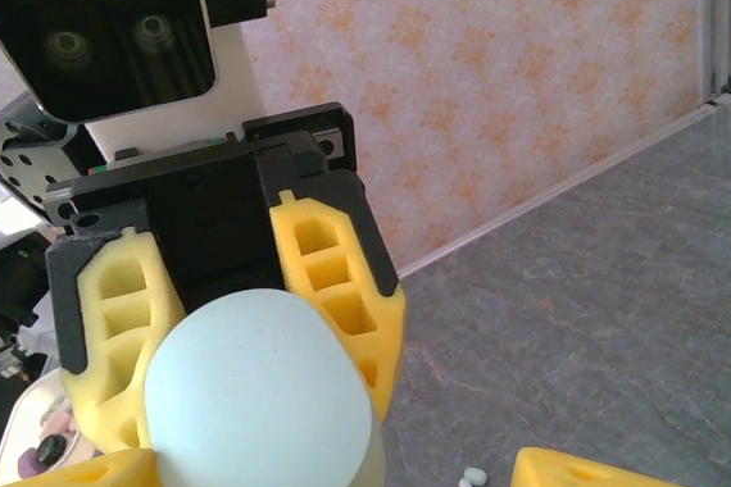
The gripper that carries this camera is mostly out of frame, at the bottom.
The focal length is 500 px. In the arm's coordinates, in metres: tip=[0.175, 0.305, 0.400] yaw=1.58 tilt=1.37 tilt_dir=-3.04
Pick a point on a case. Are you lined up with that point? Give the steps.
Case: at (260, 429)
Going straight down, the gripper lands at: (338, 472)
Error right in the picture ≈ -0.008 m
Error up in the picture ≈ 0.002 m
Picture right, in the arm's axes = (cos(yaw), sin(yaw)) = (cos(1.58), sin(1.58)) = (-0.009, 1.000)
Picture up, in the arm's axes = (-sin(yaw), cos(yaw)) = (-1.000, -0.009)
Move = error right * picture right + error up * picture up = -0.008 * (-0.009, 1.000) + 0.002 * (-1.000, -0.009) = (-0.002, -0.008) m
New position = tip + move = (0.175, 0.305) + (-0.002, -0.008) = (0.173, 0.297) m
Length of the move = sqrt((-0.002)^2 + (-0.008)^2) = 0.008 m
Lined up (within 0.02 m)? 0.008 < 0.02, so yes
